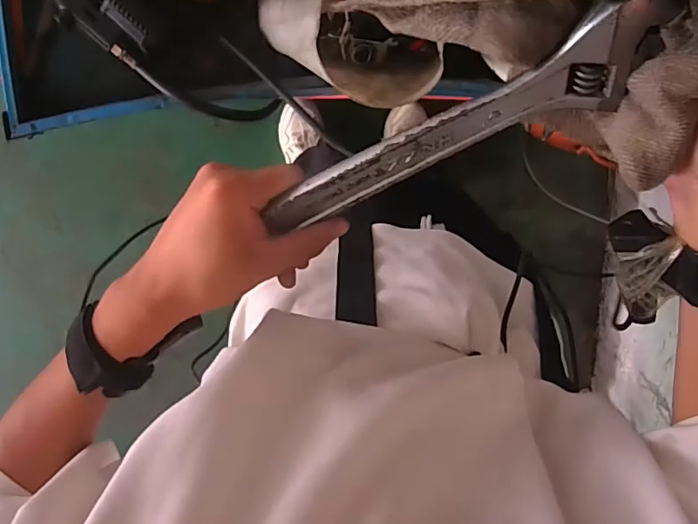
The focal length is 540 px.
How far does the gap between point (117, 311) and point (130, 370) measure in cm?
3.9

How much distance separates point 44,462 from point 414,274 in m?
0.312

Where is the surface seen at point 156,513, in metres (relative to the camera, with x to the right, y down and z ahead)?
(-0.080, 0.105, 0.197)

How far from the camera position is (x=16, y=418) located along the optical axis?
27.7cm

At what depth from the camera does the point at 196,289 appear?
0.919 ft

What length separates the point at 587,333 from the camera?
163.1 centimetres

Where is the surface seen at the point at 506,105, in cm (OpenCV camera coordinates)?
(8.1, -7.9, 25.6)

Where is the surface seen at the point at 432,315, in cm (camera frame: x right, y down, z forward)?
(6.4, 4.0, 40.6)

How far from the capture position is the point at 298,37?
1.631ft

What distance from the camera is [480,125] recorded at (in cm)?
26.3

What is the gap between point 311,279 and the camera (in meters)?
0.454

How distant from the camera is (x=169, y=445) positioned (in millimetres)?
228

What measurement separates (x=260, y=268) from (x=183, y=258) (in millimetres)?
44

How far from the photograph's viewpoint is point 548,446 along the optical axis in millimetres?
346

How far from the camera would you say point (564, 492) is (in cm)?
29.7
